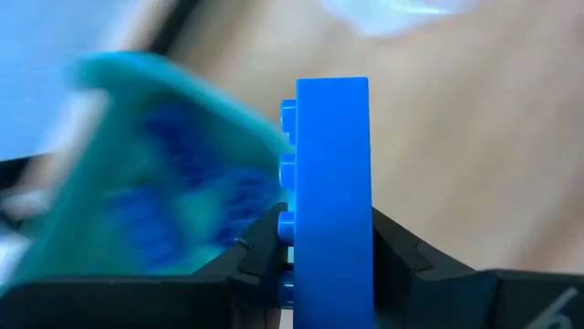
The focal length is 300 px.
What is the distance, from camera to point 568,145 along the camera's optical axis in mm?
239

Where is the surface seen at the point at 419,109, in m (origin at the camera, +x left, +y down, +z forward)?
(-0.099, -0.046, 0.232)

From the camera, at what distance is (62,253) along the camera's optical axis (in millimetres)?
222

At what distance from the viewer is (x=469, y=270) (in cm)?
6.6

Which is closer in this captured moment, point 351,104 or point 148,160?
point 351,104

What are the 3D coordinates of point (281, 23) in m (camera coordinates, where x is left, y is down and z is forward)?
(0.009, -0.108, 0.221)

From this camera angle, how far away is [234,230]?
9.05 inches

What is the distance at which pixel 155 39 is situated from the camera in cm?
21.2

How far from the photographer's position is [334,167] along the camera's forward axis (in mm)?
75

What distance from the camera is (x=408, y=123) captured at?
0.766 ft

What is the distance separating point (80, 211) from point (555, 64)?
38.1 centimetres

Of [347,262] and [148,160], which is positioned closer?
[347,262]

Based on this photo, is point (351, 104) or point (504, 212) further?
point (504, 212)

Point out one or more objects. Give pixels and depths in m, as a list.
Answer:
- blue block (333, 191): 0.075 m

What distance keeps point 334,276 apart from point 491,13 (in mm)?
252

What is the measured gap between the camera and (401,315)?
0.072 metres

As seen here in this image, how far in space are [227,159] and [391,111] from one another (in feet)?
0.439

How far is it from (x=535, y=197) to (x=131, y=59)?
0.311m
